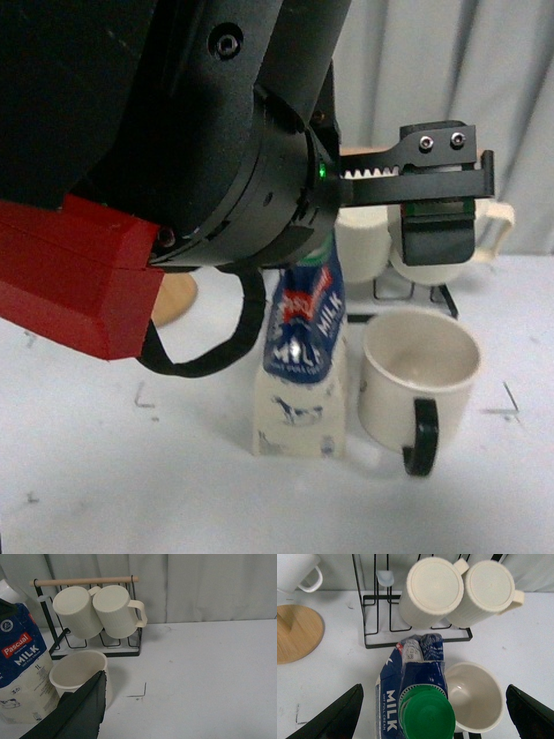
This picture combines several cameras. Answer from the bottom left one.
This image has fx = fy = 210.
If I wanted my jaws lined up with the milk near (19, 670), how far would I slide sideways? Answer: left 21.7 centimeters
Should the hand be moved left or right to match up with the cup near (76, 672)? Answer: left
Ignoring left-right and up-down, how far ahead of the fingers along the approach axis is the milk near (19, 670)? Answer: 15.0 centimeters
